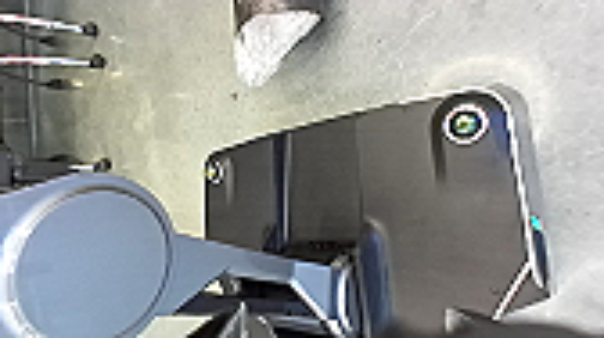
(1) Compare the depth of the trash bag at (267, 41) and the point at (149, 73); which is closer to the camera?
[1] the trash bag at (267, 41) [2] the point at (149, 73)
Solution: [1]
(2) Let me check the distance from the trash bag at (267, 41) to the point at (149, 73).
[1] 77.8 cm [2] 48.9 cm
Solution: [1]
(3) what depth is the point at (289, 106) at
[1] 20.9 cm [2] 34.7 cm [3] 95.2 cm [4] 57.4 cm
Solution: [3]
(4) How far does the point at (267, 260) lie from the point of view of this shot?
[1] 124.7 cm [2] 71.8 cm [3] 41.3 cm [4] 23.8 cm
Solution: [3]
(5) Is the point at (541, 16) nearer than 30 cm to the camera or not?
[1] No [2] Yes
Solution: [1]
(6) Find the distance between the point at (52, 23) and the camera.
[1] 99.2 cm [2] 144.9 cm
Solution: [2]
